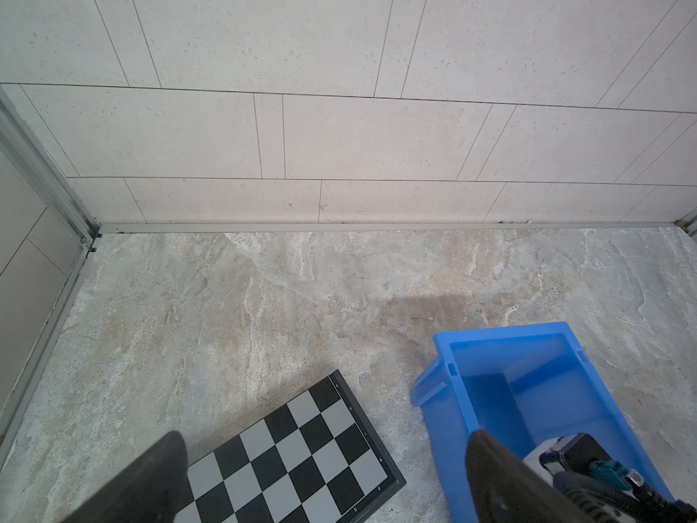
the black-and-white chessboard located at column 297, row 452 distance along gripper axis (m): 0.116
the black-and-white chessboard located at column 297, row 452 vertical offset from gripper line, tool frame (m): 0.191 down
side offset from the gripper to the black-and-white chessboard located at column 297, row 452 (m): 0.033 left
